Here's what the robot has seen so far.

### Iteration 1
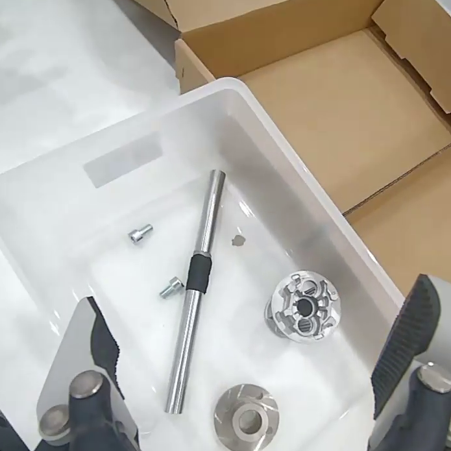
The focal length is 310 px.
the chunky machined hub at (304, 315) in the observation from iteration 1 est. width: 5.8 centimeters.

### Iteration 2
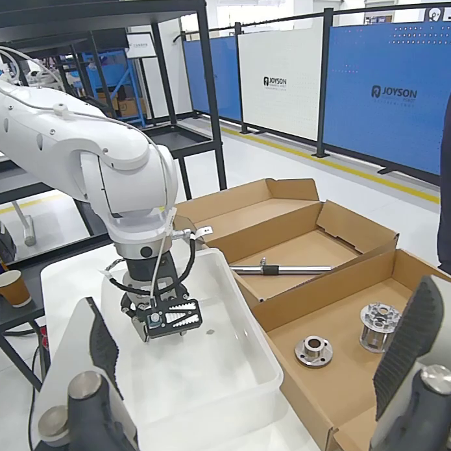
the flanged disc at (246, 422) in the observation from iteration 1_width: 5.5 centimeters.
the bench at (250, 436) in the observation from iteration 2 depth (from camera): 36.8 centimeters.
